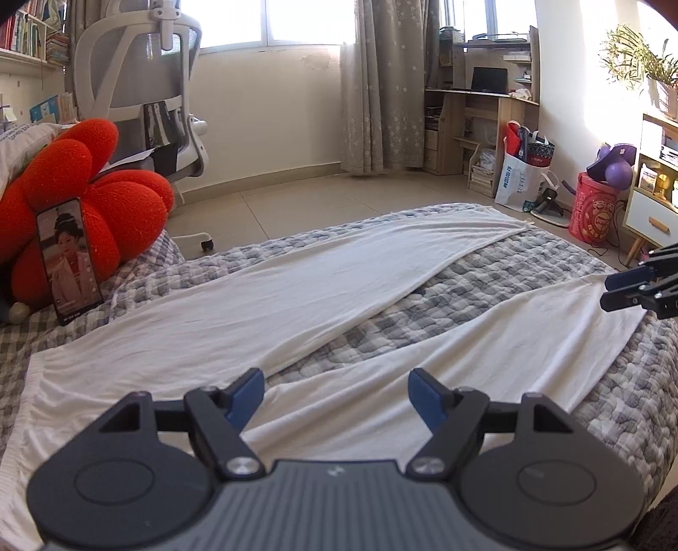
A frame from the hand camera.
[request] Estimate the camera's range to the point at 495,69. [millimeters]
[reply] 1702 mm
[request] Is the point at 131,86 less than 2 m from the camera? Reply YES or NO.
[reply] YES
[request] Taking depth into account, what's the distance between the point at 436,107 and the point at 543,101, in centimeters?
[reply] 90.4 cm
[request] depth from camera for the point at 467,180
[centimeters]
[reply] 223.7 cm
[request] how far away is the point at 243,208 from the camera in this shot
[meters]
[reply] 1.809 m
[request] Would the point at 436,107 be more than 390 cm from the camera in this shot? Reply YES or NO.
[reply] NO
